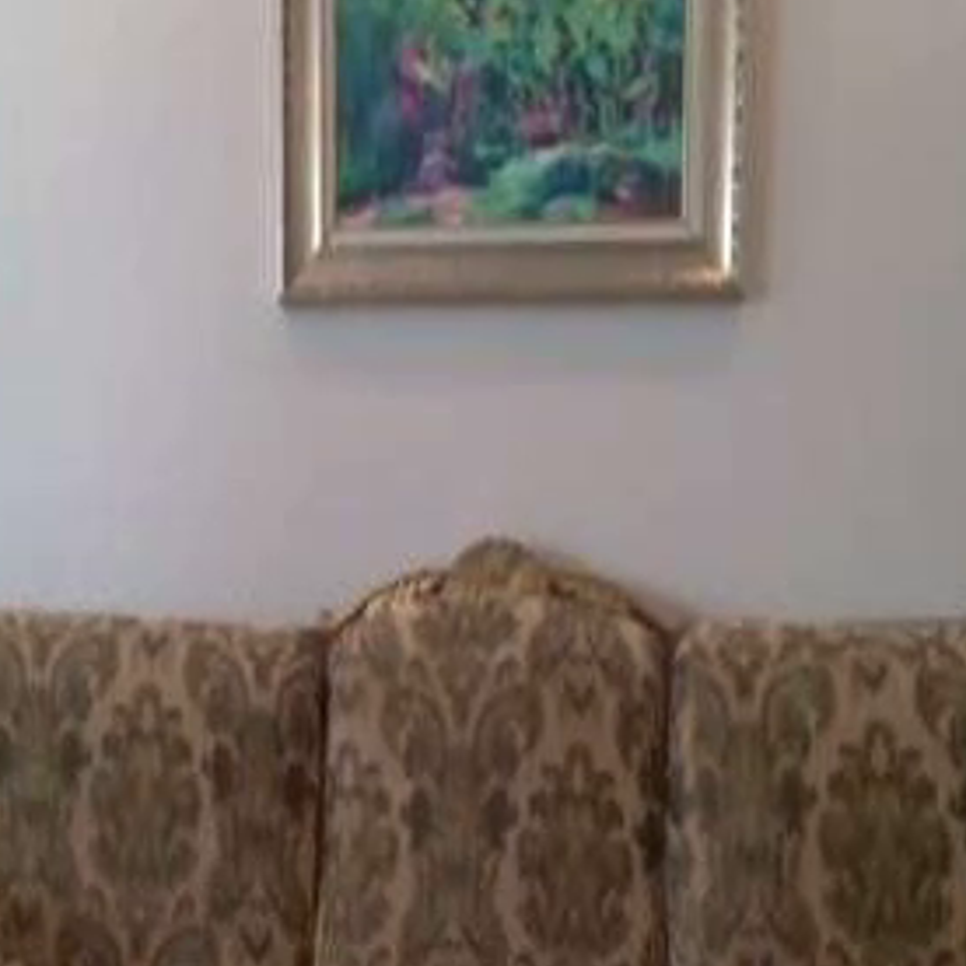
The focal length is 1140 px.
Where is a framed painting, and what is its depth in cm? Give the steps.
Location: (509, 43)
Opposite edges: (286, 38), (755, 34)
Apparent size = √((755 - 286)² + (38 - 34)²) = 469 px
Actual size ≈ 80.6 cm
Distance from the camera = focal length × actual size / apparent size = 1140 × 80.6 / 469 = 195.9 cm
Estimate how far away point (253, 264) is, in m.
2.064
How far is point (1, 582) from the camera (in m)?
2.145
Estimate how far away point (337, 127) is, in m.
2.021
